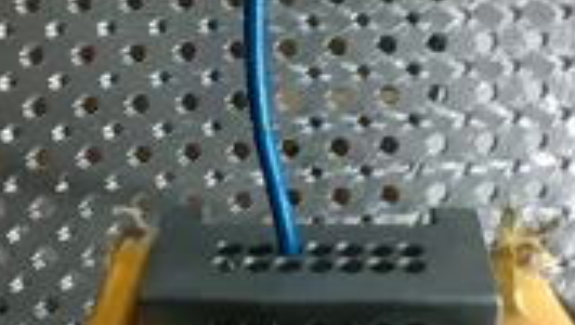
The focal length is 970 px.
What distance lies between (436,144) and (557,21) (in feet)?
0.22

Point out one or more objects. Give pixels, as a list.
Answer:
- black connector [313, 277]
- blue cable [261, 56]

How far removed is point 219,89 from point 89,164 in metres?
0.06

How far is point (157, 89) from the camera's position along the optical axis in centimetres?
39.1

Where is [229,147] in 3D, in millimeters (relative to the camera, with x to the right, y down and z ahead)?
(-24, -6, 393)

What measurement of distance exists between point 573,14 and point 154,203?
0.18 meters

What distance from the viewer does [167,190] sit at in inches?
15.52

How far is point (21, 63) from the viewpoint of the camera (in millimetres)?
391

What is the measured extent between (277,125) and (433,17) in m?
0.07

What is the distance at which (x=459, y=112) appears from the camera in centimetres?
39.2

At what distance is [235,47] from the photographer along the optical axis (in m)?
0.39

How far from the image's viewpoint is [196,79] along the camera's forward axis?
39.1 cm

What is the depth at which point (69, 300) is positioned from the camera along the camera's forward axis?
397mm

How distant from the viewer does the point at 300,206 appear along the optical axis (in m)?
0.40

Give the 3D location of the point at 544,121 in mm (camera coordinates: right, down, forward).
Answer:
(104, -16, 392)
